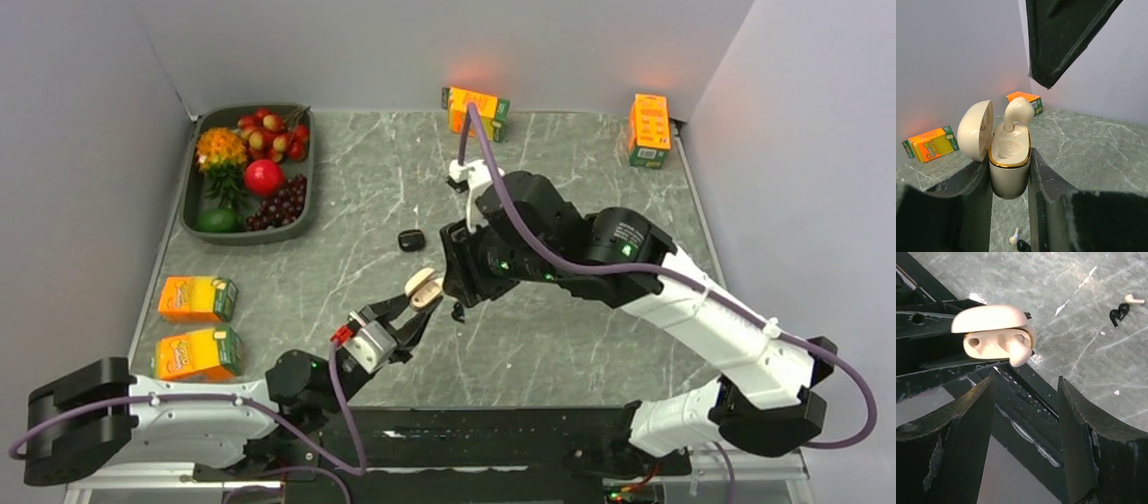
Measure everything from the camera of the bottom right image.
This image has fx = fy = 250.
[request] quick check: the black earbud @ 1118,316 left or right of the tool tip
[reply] right
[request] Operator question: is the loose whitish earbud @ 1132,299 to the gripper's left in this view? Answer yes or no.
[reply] no
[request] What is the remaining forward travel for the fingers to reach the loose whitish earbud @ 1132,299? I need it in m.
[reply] 0.244 m
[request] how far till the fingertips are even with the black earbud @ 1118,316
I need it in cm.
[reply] 23.3 cm
